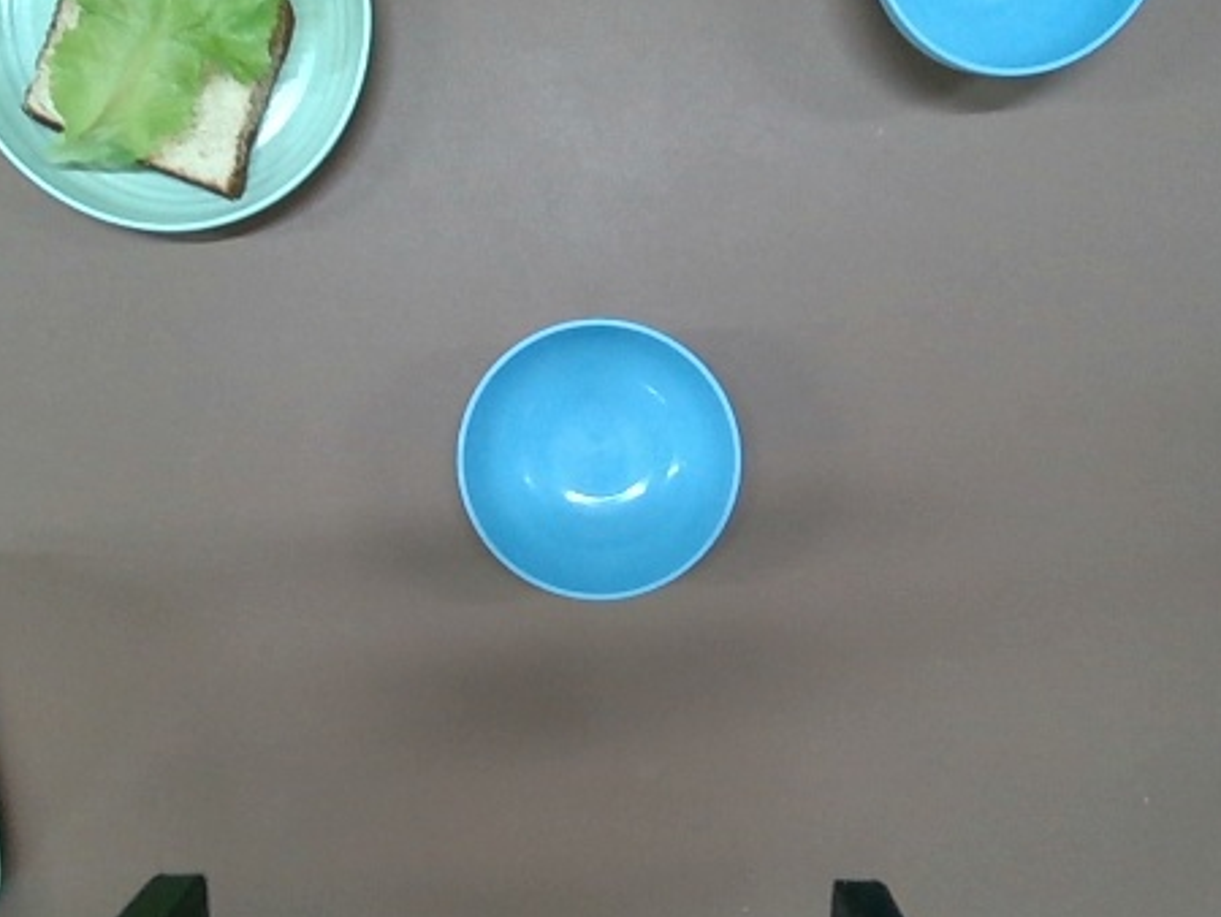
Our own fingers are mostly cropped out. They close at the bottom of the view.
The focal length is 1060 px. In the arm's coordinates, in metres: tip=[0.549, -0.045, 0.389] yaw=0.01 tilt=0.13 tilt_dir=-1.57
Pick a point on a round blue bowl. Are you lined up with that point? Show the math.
Round blue bowl: pixel (598, 446)
Where the gripper would land: (572, 466)
Gap right in the image ≈ 0.014 m
Gap up in the image ≈ 0.011 m
Image right, in the arm's axes = (cos(yaw), sin(yaw)) = (cos(0.01), sin(0.01)) = (1.000, 0.010)
Image up, in the arm's axes = (-sin(yaw), cos(yaw)) = (-0.010, 1.000)
Move = gap right × image right + gap up × image up = 0.014 × (1.000, 0.010) + 0.011 × (-0.010, 1.000) = (0.014, 0.011) m
Target = tip + move = (0.549, -0.045) + (0.014, 0.011) = (0.563, -0.034) m
Distance to move = √(0.014² + 0.011²) = 0.018 m
Lined up (within 0.02 m)? 0.018 < 0.02, so yes
